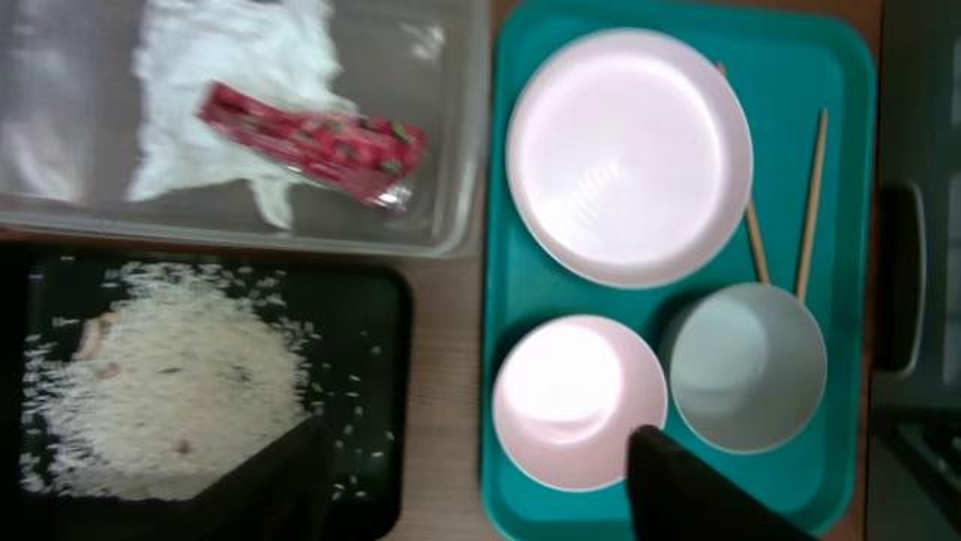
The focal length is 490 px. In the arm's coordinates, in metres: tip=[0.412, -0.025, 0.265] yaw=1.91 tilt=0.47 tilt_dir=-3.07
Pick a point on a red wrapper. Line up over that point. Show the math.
Red wrapper: pixel (352, 151)
Going straight down, the gripper lands at: (432, 315)
Offset right in the picture ≈ -0.053 m
Offset up in the picture ≈ 0.110 m
Picture right, in the arm's axes = (cos(yaw), sin(yaw)) = (cos(1.91), sin(1.91)) = (-0.333, 0.943)
Picture up, in the arm's axes = (-sin(yaw), cos(yaw)) = (-0.943, -0.333)
Move = offset right · picture right + offset up · picture up = -0.053 · (-0.333, 0.943) + 0.110 · (-0.943, -0.333) = (-0.086, -0.087) m
Target = tip + move = (0.412, -0.025) + (-0.086, -0.087) = (0.326, -0.112) m
Length of the move = √((-0.086)² + (-0.087)²) = 0.122 m
Already lined up (within 0.02 m)? 0.122 ≥ 0.02, so no
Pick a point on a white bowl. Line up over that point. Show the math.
White bowl: pixel (632, 158)
Going straight down, the gripper lands at: (432, 315)
Offset right in the picture ≈ 0.152 m
Offset up in the picture ≈ 0.120 m
Picture right, in the arm's axes = (cos(yaw), sin(yaw)) = (cos(1.91), sin(1.91)) = (-0.333, 0.943)
Picture up, in the arm's axes = (-sin(yaw), cos(yaw)) = (-0.943, -0.333)
Move = offset right · picture right + offset up · picture up = 0.152 · (-0.333, 0.943) + 0.120 · (-0.943, -0.333) = (-0.164, 0.103) m
Target = tip + move = (0.412, -0.025) + (-0.164, 0.103) = (0.248, 0.078) m
Length of the move = √((-0.164)² + 0.103²) = 0.194 m
Already lined up (within 0.02 m)? 0.194 ≥ 0.02, so no
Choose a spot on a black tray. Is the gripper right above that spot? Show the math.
Black tray: pixel (352, 299)
Going straight down, the gripper lands at: (432, 315)
Offset right in the picture ≈ -0.057 m
Offset up in the picture ≈ 0.012 m
Picture right, in the arm's axes = (cos(yaw), sin(yaw)) = (cos(1.91), sin(1.91)) = (-0.333, 0.943)
Picture up, in the arm's axes = (-sin(yaw), cos(yaw)) = (-0.943, -0.333)
Move = offset right · picture right + offset up · picture up = -0.057 · (-0.333, 0.943) + 0.012 · (-0.943, -0.333) = (0.008, -0.058) m
Target = tip + move = (0.412, -0.025) + (0.008, -0.058) = (0.420, -0.083) m
Length of the move = √(0.008² + (-0.058)²) = 0.059 m
Lined up (within 0.02 m)? 0.059 ≥ 0.02, so no
